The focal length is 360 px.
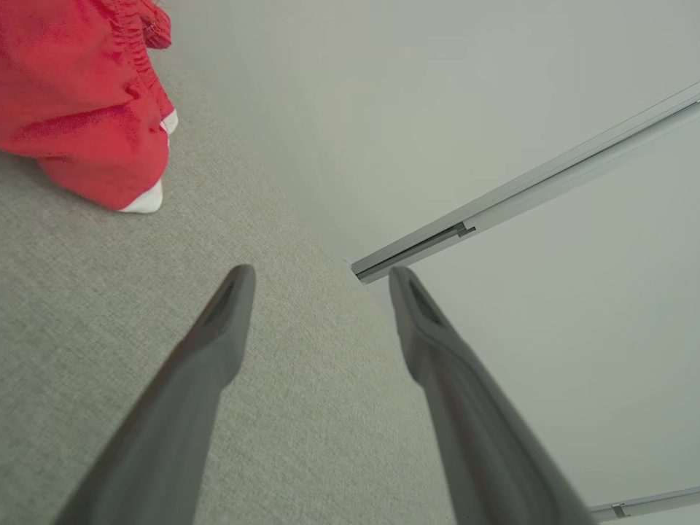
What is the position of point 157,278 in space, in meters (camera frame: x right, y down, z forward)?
(-0.110, 0.010, 0.200)

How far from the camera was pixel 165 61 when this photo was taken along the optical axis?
31.9cm

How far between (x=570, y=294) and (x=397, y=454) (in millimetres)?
626

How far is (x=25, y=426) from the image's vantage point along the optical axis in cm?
12.6

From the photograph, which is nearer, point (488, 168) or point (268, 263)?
point (268, 263)

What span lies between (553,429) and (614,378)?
219mm

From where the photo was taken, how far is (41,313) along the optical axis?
0.474ft

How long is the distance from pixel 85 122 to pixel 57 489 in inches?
6.07

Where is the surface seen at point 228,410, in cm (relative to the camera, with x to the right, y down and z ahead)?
(-6.9, 8.4, 20.2)

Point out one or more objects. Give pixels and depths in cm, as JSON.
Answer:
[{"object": "garment", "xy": [50, 87], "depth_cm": 13.0}]

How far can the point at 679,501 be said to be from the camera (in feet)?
3.503

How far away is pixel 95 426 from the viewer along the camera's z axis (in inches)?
5.72

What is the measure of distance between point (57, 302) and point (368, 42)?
1.967 ft

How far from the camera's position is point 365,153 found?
0.675 metres

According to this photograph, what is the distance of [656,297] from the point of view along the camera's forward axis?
2.483 feet

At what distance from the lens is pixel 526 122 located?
2.037 feet

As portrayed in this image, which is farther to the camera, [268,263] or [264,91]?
[264,91]

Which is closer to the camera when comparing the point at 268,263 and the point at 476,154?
the point at 268,263
